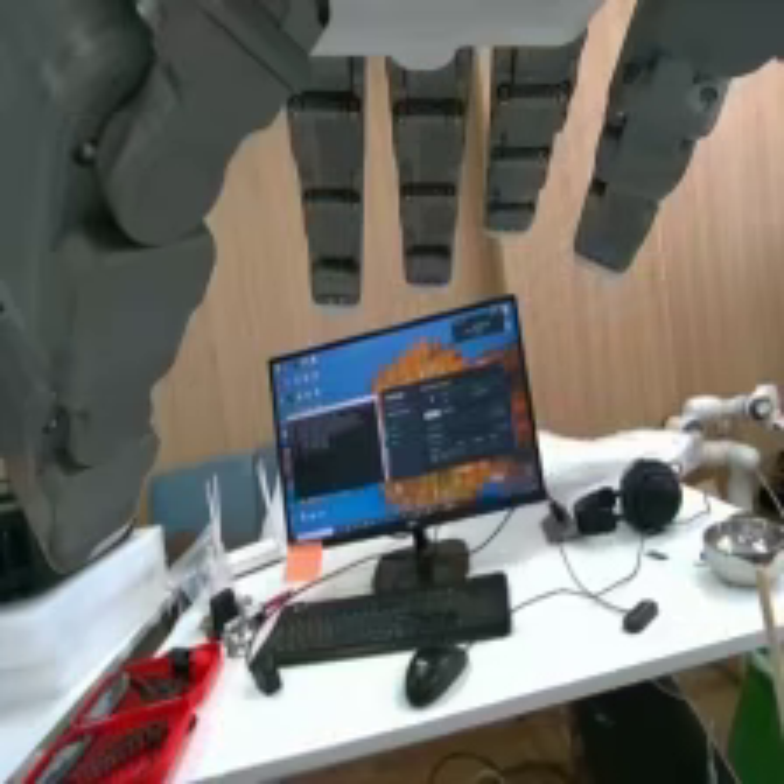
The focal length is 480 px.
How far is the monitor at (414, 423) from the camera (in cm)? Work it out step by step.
Real span ≈ 53.8 cm
Edges: (281, 454), (530, 397)
Span in the image = sqrt((530 - 281)^2 + (454 - 397)^2) = 255 px
Distance = focal length * real span / span in the image = 480 * 53.8 / 255 = 101.3 cm
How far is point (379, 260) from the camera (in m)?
2.73
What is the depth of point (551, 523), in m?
1.09
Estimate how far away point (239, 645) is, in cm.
90.7
